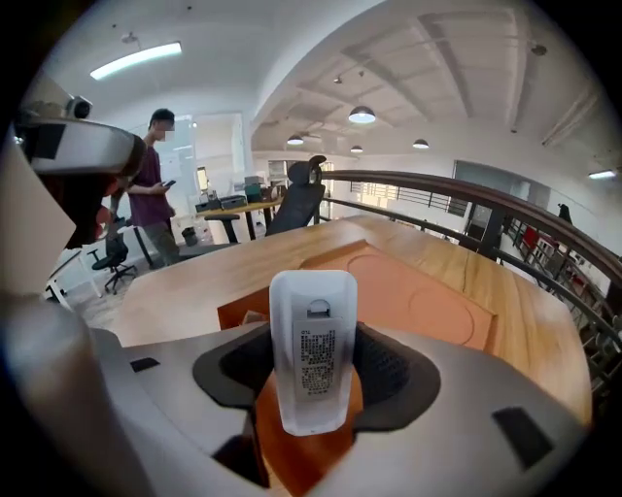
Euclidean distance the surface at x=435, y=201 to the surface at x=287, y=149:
7.62 meters
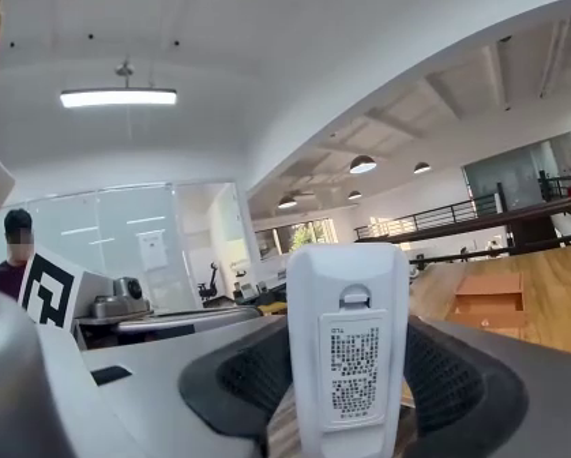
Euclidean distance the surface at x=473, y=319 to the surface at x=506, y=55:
6.52 meters
